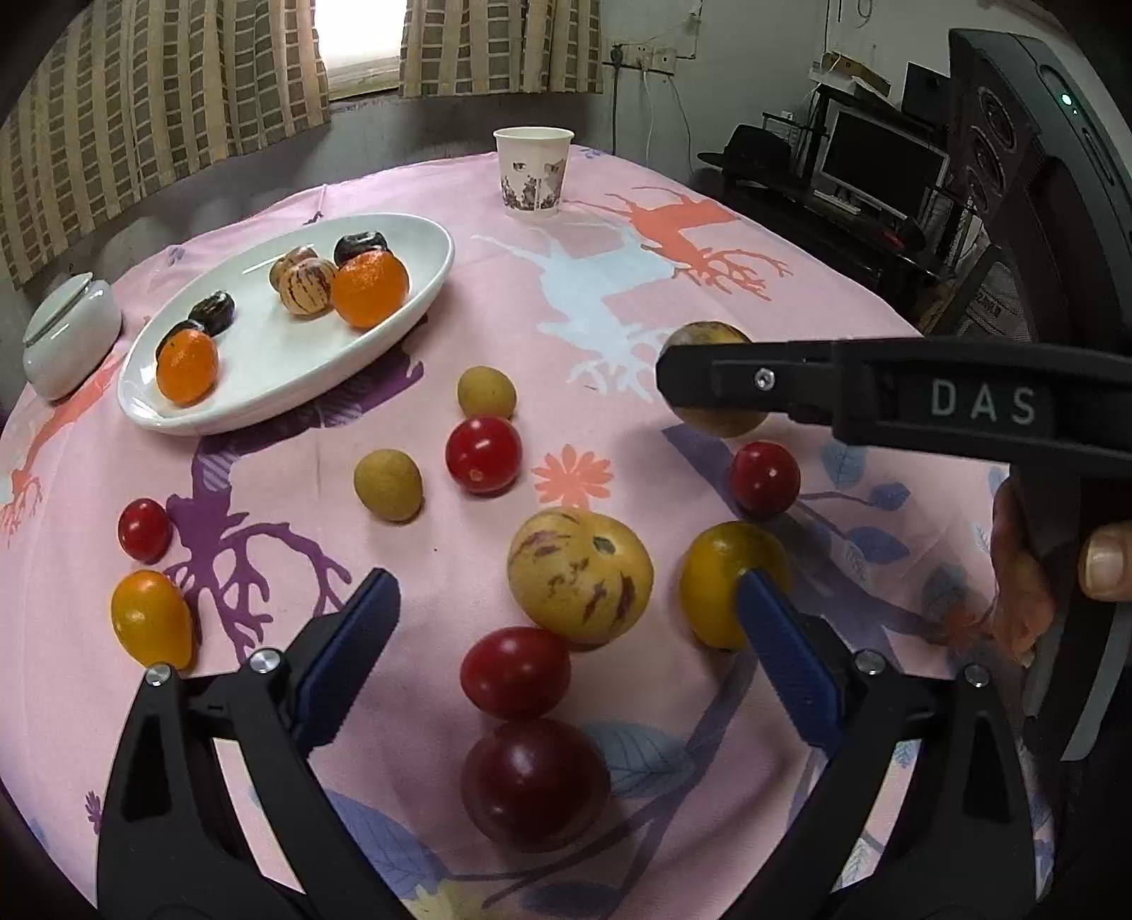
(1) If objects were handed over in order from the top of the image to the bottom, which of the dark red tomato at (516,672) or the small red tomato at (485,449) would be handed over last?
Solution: The dark red tomato
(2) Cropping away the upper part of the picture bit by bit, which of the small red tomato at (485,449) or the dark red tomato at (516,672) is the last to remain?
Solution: The dark red tomato
